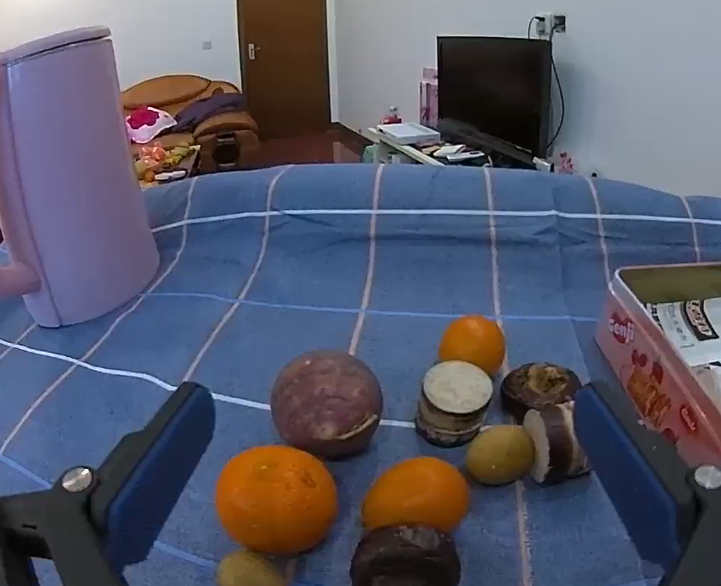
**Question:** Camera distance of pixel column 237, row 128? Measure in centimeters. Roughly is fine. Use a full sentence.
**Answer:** In camera coordinates, pixel column 237, row 128 has a depth of 295 cm.

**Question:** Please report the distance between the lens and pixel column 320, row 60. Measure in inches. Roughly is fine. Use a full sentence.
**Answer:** The camera is separated from pixel column 320, row 60 by 151 in.

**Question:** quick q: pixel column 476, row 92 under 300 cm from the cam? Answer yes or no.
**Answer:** yes

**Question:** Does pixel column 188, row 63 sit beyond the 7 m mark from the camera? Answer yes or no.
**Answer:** no

